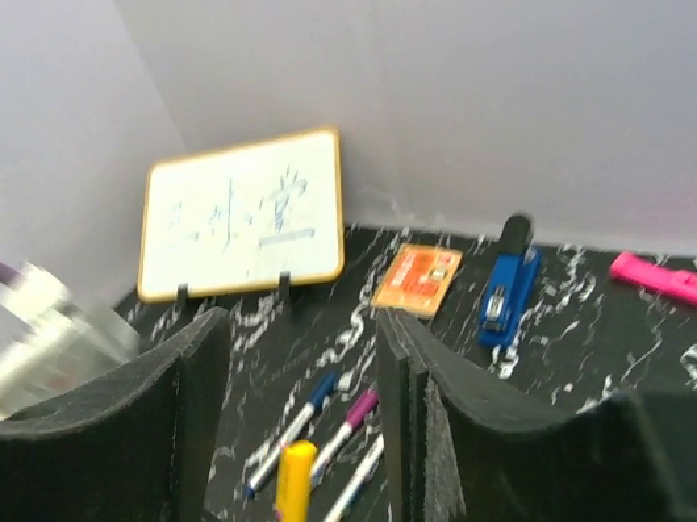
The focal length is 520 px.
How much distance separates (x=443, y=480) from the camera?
75 mm

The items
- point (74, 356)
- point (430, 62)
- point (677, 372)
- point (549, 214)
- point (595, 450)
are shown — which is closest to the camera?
point (595, 450)

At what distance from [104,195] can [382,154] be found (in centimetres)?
41.7

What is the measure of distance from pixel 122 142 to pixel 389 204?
0.415 m

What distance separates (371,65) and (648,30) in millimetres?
284

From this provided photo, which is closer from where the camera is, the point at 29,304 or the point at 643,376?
the point at 29,304

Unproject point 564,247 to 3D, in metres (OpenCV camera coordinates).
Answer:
(0.247, -0.015, 0.598)

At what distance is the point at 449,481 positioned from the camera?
72mm

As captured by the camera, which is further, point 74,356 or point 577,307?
point 577,307

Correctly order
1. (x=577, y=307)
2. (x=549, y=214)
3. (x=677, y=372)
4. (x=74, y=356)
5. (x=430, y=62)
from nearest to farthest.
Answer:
(x=74, y=356) → (x=677, y=372) → (x=577, y=307) → (x=430, y=62) → (x=549, y=214)

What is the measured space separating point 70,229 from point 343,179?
397mm

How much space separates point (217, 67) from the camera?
28.68 inches

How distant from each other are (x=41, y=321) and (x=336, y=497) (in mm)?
326

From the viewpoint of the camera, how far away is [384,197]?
2.389ft

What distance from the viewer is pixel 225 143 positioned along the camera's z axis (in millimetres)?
824

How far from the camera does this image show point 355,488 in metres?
0.429

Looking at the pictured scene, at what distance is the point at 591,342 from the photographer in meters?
0.489

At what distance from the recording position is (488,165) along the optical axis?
615 mm

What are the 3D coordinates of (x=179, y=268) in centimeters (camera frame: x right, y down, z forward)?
(-23.0, 1.1, 69.6)

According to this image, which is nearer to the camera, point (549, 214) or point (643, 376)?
point (643, 376)

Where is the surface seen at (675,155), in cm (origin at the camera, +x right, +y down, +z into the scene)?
(31.7, -10.2, 50.8)

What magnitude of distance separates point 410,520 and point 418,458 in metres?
0.017

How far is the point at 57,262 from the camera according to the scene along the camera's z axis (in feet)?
2.329
